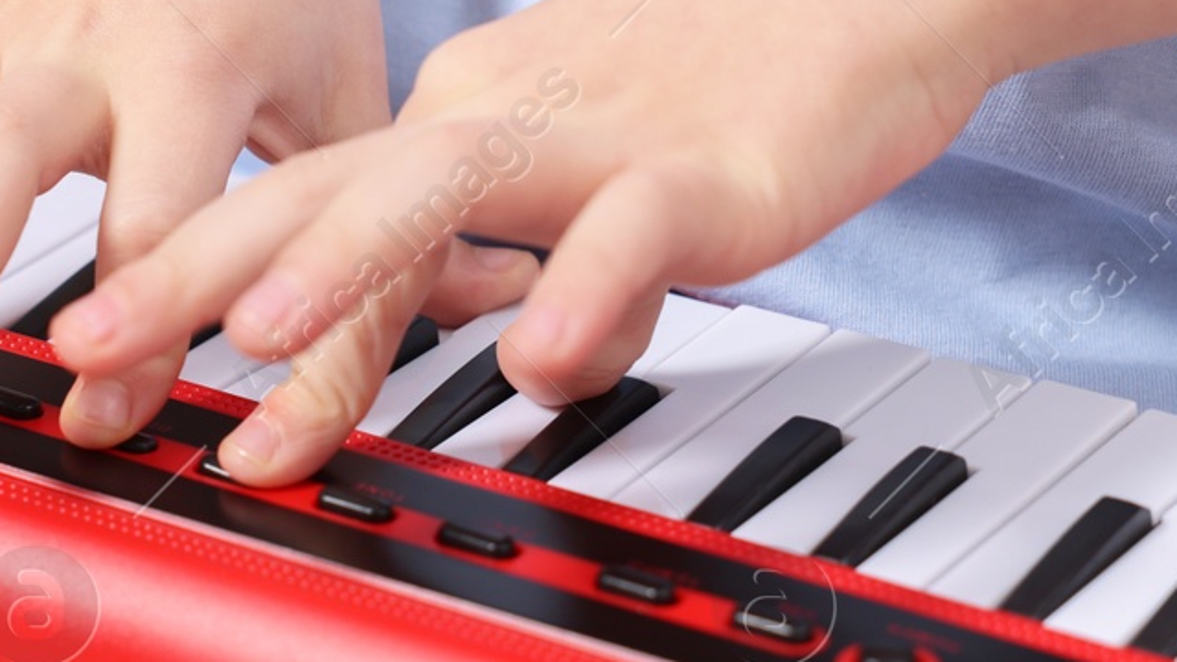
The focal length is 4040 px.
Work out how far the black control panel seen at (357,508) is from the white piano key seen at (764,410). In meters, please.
0.09 metres
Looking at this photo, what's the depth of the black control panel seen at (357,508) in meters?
0.72 metres
